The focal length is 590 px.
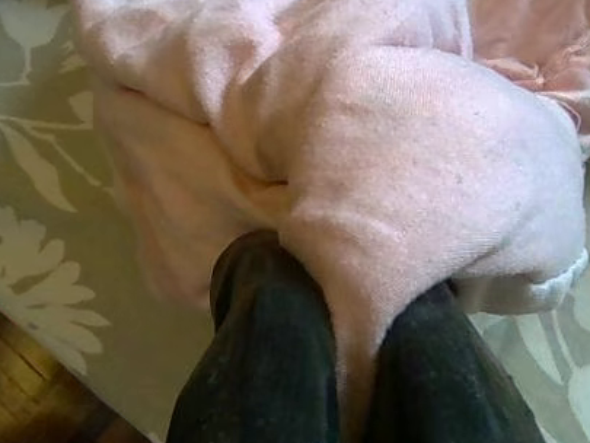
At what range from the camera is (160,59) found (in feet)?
0.391

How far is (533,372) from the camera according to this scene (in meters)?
0.250

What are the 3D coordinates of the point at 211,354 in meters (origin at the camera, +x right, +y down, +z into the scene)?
(-0.009, 0.014, 0.061)

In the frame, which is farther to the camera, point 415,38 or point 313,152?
point 415,38

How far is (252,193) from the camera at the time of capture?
0.341ft

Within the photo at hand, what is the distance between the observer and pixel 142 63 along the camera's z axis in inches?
4.89

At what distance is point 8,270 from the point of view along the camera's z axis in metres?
0.264

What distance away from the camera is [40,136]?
0.246 meters

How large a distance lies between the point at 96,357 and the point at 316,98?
20.6cm

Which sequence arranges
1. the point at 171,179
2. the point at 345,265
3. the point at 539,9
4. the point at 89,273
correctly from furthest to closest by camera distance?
the point at 89,273 > the point at 539,9 > the point at 171,179 > the point at 345,265

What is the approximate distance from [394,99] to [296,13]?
4.2cm

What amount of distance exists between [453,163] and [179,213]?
6.7cm

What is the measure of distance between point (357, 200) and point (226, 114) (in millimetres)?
46

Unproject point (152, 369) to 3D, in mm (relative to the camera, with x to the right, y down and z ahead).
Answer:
(-60, 62, 240)

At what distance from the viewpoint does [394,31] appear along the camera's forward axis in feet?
0.327

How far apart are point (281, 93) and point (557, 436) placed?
8.76 inches

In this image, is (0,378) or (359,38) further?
(0,378)

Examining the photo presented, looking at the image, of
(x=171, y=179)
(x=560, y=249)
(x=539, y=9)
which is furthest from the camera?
(x=539, y=9)

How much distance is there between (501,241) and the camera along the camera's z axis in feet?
0.241

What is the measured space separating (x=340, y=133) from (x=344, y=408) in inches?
1.35

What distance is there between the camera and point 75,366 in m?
0.261

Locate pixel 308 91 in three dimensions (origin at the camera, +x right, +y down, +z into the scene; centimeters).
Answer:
(0.2, -2.0, 8.9)

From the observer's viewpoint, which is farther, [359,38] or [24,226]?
[24,226]
